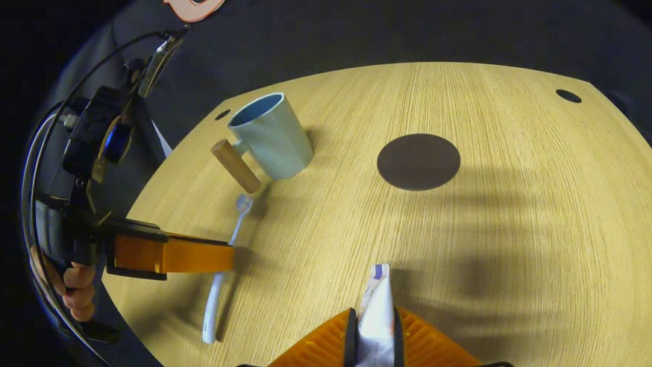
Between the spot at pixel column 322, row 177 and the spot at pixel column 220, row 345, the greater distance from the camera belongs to the spot at pixel column 322, row 177.
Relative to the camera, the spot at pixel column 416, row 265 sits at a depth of 0.16 m.
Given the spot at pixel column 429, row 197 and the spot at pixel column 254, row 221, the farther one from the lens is the spot at pixel column 254, row 221.
